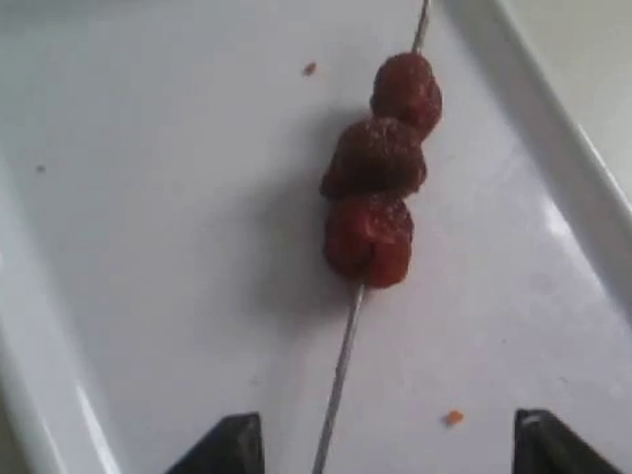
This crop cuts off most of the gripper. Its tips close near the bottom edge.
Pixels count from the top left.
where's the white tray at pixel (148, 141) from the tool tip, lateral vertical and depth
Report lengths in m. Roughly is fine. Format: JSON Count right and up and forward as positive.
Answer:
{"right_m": -0.07, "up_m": 0.04, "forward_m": 0.09}
